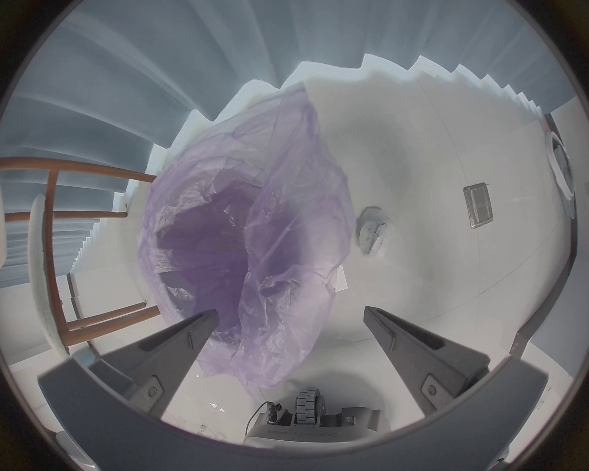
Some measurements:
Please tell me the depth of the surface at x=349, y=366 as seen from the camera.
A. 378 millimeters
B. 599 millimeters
A. 378 millimeters

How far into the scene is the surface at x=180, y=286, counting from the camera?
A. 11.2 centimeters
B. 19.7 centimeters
B. 19.7 centimeters

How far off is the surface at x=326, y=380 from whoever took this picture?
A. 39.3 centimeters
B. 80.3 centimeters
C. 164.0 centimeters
A. 39.3 centimeters

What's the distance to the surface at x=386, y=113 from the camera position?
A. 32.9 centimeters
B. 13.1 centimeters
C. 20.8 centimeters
A. 32.9 centimeters

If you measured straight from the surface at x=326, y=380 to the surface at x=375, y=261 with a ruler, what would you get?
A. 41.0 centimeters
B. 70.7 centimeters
A. 41.0 centimeters

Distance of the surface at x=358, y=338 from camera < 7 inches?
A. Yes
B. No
B. No

